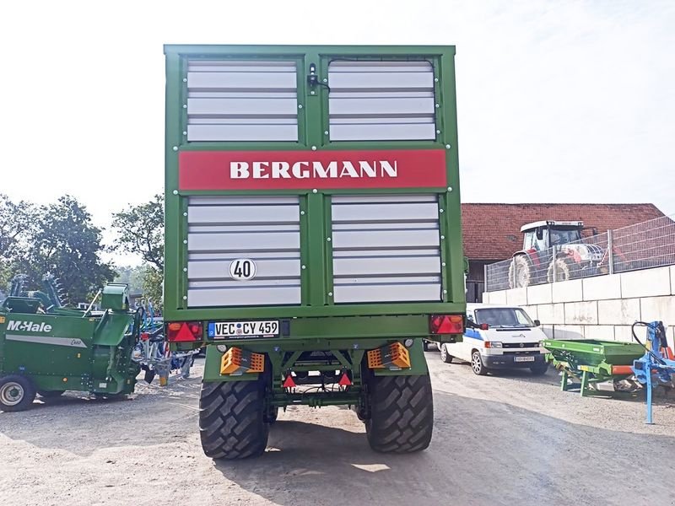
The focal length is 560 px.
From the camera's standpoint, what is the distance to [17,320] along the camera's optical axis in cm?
902

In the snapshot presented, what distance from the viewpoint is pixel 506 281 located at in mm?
18953

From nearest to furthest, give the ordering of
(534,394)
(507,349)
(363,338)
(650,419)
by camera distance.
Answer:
(363,338) → (650,419) → (534,394) → (507,349)

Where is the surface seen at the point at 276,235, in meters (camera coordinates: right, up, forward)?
(-0.53, 0.15, 4.87)

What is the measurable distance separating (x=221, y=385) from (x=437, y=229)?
2.54 metres

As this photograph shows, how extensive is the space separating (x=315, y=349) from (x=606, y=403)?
613 cm

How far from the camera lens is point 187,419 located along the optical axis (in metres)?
8.11

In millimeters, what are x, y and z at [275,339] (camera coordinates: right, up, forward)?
(-521, -726, 4719)

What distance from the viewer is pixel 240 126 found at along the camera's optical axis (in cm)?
496

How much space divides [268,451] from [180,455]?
3.08 feet

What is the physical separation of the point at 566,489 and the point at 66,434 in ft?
19.6

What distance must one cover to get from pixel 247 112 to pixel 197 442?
3.94 metres

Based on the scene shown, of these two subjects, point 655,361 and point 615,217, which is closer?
point 655,361

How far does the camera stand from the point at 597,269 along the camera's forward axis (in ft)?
41.1

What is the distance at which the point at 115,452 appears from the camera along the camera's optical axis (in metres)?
6.29

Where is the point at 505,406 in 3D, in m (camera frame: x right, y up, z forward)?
(2.62, -2.38, 8.73)

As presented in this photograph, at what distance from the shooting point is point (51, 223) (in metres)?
31.1

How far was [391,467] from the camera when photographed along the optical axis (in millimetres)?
5402

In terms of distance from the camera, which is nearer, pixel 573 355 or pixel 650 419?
pixel 650 419

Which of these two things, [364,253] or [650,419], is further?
[650,419]

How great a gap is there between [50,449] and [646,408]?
318 inches

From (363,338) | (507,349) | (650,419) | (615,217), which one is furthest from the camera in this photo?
(615,217)

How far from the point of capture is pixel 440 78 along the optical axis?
5.12m
